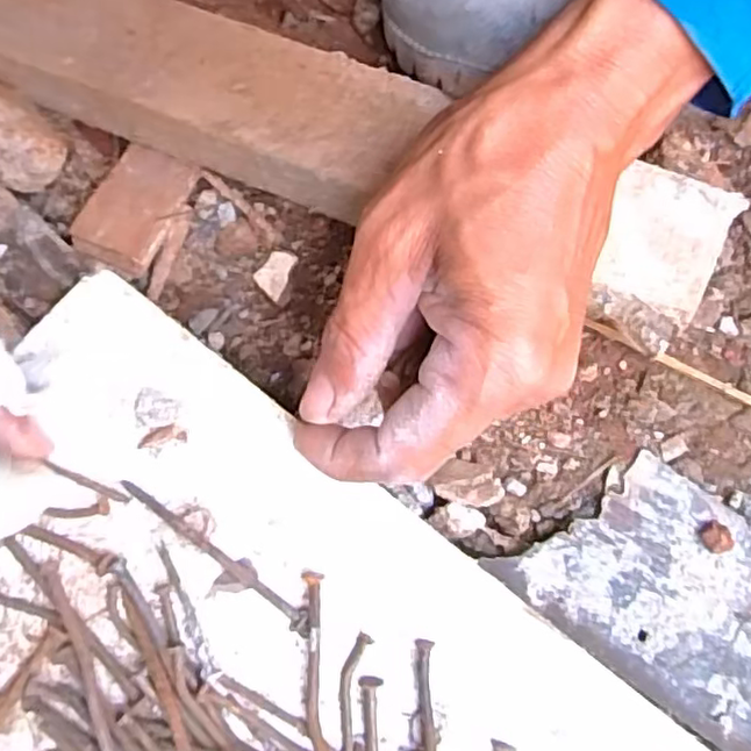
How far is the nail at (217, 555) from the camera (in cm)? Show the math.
Edges: (126, 481), (307, 628)
Physical size ≈ 7.9 cm
Size in pixels = √((307 - 126)² + (628 - 481)²) = 233 px
Focal length ≈ 730 px
Depth = focal length · physical size / size in pixels = 730 · 7.9 / 233 = 24.8 cm
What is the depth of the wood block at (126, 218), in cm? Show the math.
Edges: (163, 153), (100, 261)
Physical size ≈ 5.5 cm
Size in pixels = √((163 - 100)² + (261 - 153)²) = 125 px
Depth = focal length · physical size / size in pixels = 730 · 5.5 / 125 = 32.1 cm
